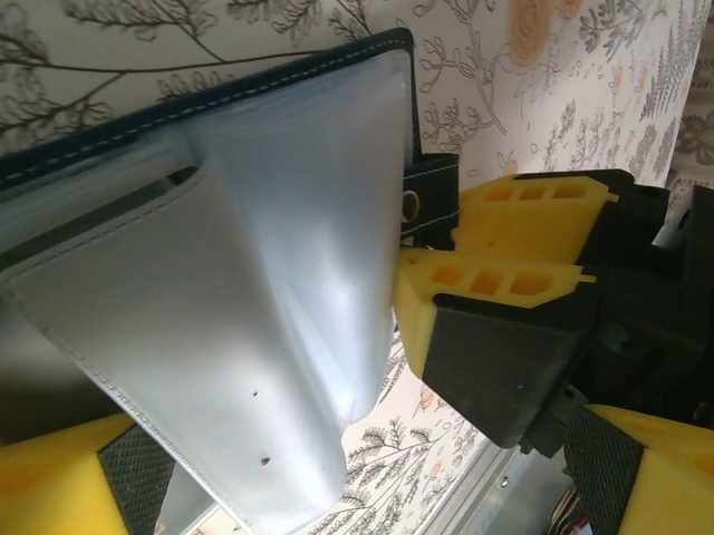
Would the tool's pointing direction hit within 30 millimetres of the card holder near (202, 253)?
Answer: Nope
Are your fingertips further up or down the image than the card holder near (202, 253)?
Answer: Down
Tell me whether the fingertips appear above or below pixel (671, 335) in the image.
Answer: Below
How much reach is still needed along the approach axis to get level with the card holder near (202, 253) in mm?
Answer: ~11 millimetres
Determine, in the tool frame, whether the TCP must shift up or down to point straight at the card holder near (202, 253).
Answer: Up
